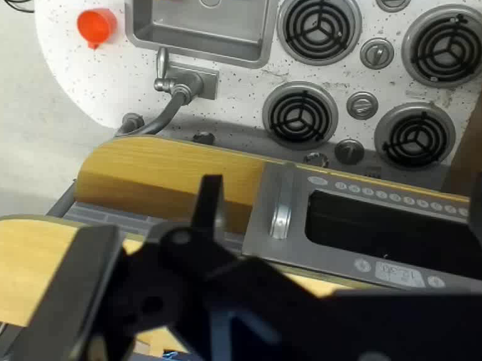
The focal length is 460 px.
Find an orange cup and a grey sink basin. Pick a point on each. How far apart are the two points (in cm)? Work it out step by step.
Orange cup: pixel (96, 22), depth ~ 71.4 cm
Grey sink basin: pixel (190, 22), depth ~ 80.9 cm
Offset across the image ~ 13.2 cm
Depth offset = 80.9 - 71.4 = 9.5 cm
Straight-line distance = sqrt(offset across the image**2 + depth offset**2) = sqrt(13.2**2 + 9.5**2) = 16.3 cm
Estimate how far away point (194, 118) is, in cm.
80.5
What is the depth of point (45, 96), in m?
1.547
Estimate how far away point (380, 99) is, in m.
0.724
